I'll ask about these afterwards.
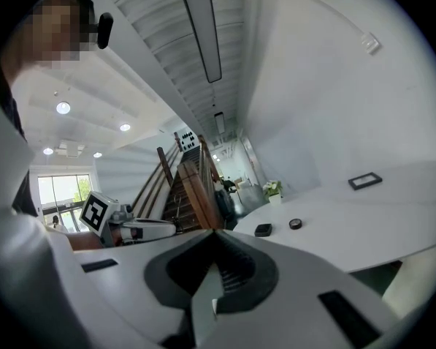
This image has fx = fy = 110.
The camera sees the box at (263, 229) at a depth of 0.41 m.
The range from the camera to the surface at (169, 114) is 4.89 m.
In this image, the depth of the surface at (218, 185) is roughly 2.71 m.
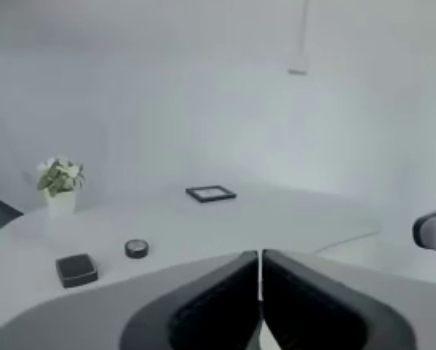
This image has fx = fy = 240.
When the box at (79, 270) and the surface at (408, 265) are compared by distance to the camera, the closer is the box at (79, 270).
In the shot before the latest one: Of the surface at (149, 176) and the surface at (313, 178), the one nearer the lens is the surface at (313, 178).
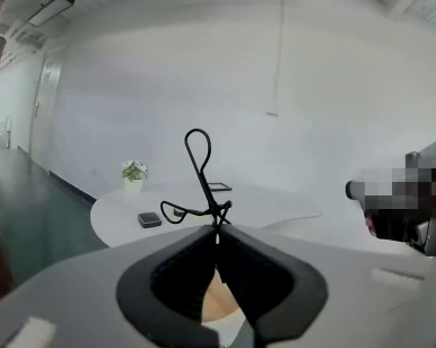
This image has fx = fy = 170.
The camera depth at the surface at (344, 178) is 1.15 m.
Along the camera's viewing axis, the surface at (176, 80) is 1.34 m out.
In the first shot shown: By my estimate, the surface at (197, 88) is 1.65 m from the camera.
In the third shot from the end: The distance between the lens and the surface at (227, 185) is 3.37 m.
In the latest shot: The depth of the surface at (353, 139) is 1.08 m.
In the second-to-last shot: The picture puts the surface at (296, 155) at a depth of 1.11 m.
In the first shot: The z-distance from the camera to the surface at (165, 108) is 4.44 m.
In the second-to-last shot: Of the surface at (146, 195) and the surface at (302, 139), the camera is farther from the surface at (302, 139).
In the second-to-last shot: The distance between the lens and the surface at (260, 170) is 1.17 m.
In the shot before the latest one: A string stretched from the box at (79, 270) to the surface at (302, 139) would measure 1.00 m.
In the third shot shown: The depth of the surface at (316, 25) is 0.96 m.
